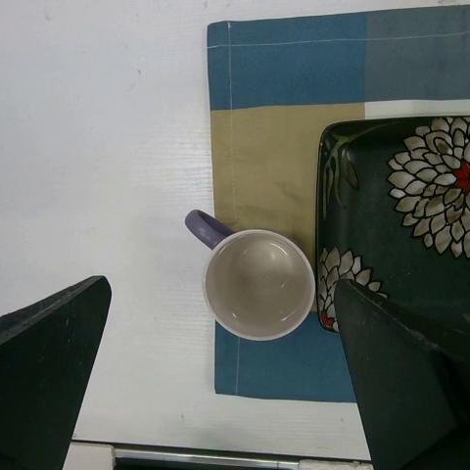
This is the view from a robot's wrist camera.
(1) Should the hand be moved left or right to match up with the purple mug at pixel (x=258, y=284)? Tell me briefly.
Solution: Hmm, right.
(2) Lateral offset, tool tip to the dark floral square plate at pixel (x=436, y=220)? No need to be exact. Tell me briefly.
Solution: Should be 186 millimetres right.
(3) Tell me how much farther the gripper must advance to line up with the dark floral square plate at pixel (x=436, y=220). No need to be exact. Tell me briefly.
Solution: 152 millimetres along the approach axis.
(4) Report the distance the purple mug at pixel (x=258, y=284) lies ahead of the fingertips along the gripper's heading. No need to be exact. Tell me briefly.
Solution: Still 123 millimetres.
